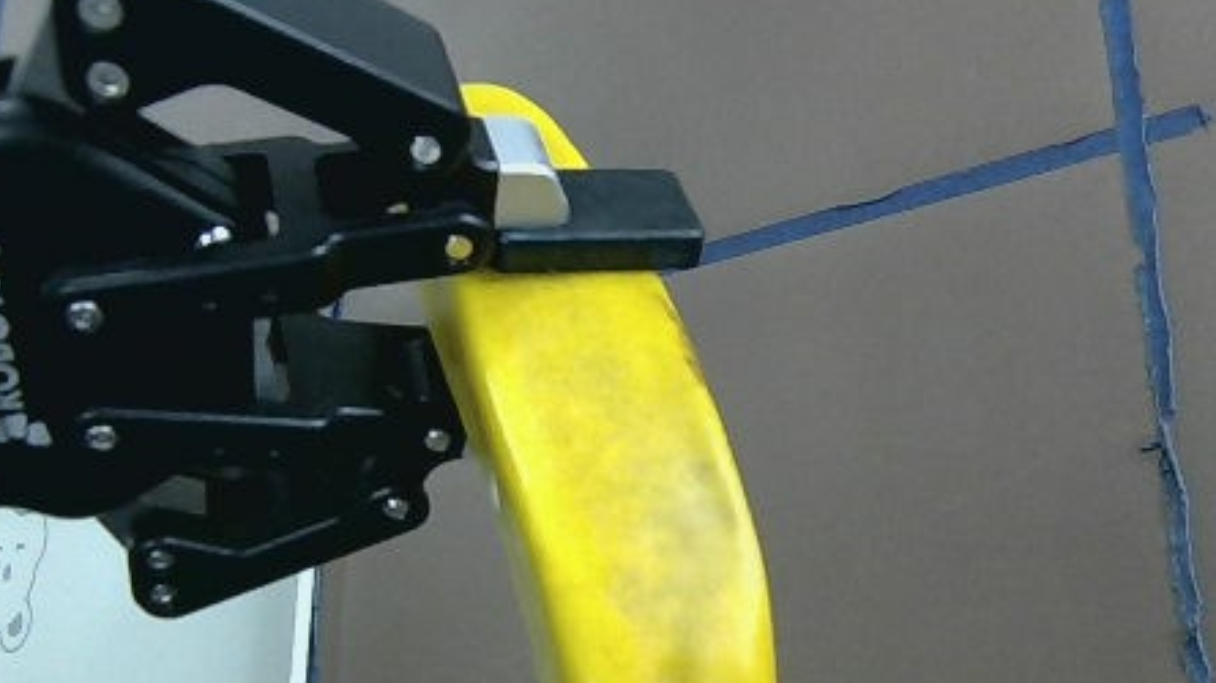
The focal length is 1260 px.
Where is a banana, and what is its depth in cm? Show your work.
Position in the image: (583, 400)
Endpoints: (533, 649), (769, 604)
Span in pixels = √((769 - 533)² + (649 - 604)²) = 240 px
True span ≈ 3.8 cm
Depth = focal length × true span / span in pixels = 1260 × 3.8 / 240 = 19.9 cm
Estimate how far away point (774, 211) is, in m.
0.52
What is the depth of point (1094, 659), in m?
0.41
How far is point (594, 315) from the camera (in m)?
0.22
